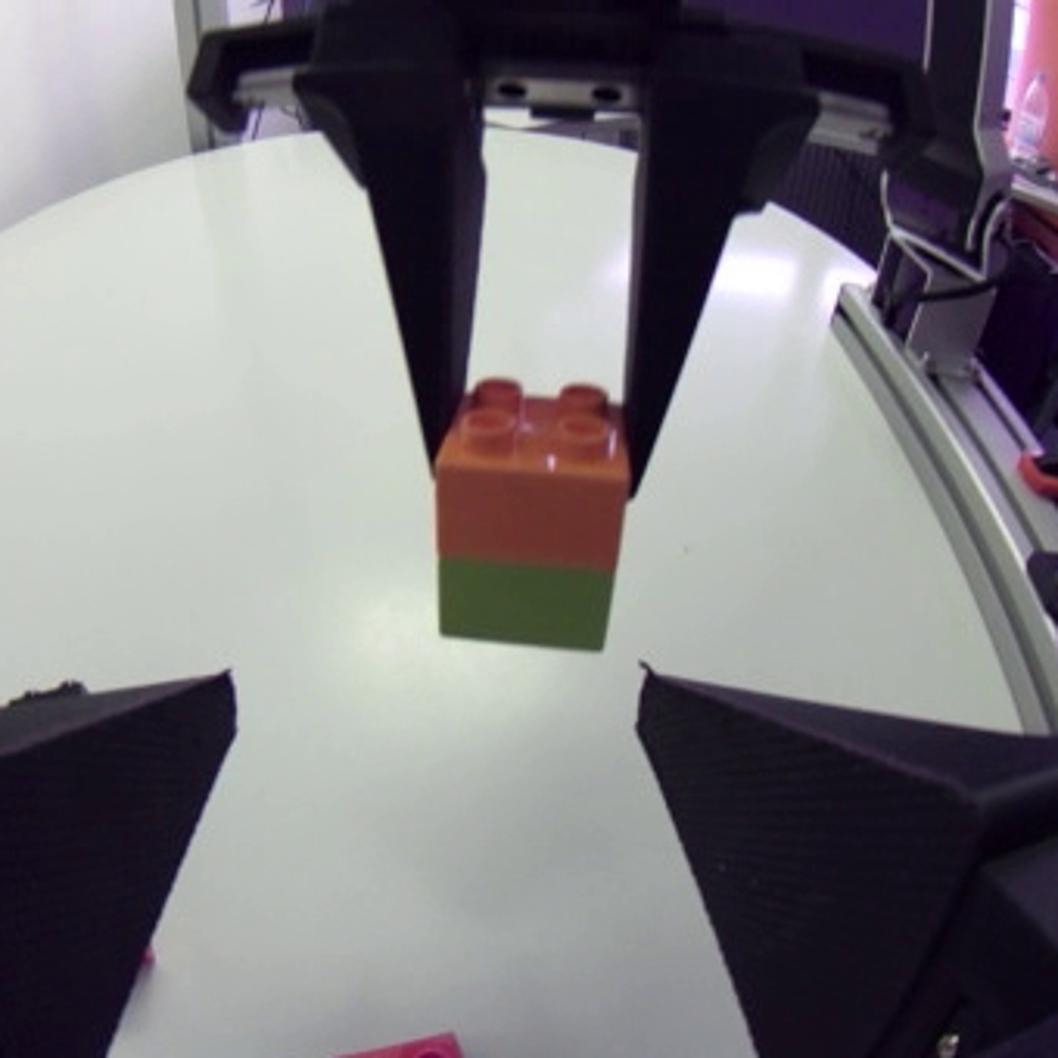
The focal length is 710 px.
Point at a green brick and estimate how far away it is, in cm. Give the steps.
Position in the image: (536, 605)
Opposite edges: (440, 596), (607, 611)
Apparent size = sqrt((607 - 440)^2 + (611 - 596)^2) = 168 px
Actual size ≈ 3.0 cm
Depth = focal length * actual size / apparent size = 710 * 3.0 / 168 = 12.7 cm
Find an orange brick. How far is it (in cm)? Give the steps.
Position in the image: (536, 455)
Opposite edges: (436, 464), (625, 481)
Apparent size = sqrt((625 - 436)^2 + (481 - 464)^2) = 190 px
Actual size ≈ 3.0 cm
Depth = focal length * actual size / apparent size = 710 * 3.0 / 190 = 11.2 cm
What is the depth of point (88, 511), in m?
0.330
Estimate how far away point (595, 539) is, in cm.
11.4
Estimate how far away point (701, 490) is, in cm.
33.1
